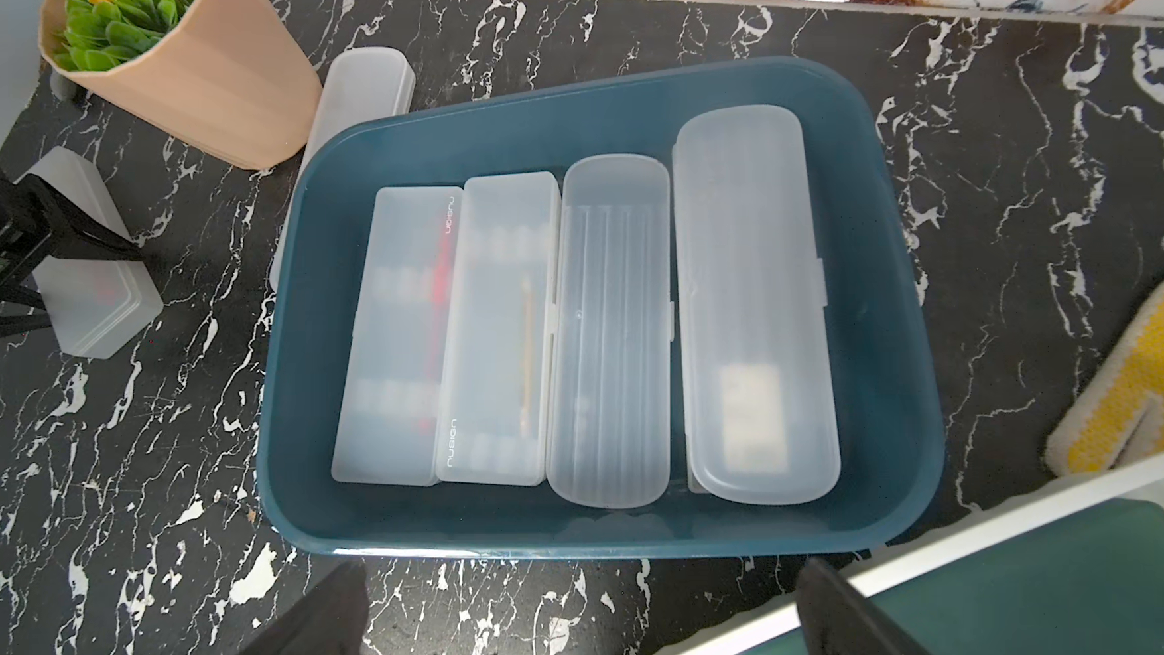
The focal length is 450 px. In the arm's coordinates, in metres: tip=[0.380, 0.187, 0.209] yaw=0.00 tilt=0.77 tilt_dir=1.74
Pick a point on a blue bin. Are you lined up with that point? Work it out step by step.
Blue bin: pixel (538, 131)
Spot straight below the gripper: (629, 521)
Error right in the picture ≈ -0.055 m
Error up in the picture ≈ 0.224 m
Picture right, in the arm's axes = (cos(yaw), sin(yaw)) = (cos(0.00), sin(0.00)) = (1.000, 0.000)
Picture up, in the arm's axes = (-sin(yaw), cos(yaw)) = (0.000, 1.000)
Move = error right * picture right + error up * picture up = -0.055 * (1.000, 0.000) + 0.224 * (0.000, 1.000) = (-0.055, 0.224) m
Goal = tip + move = (0.380, 0.187) + (-0.055, 0.224) = (0.325, 0.411) m
Distance to move = sqrt((-0.055)^2 + 0.224^2) = 0.231 m
Lined up (within 0.02 m)? 0.231 >= 0.02, so no
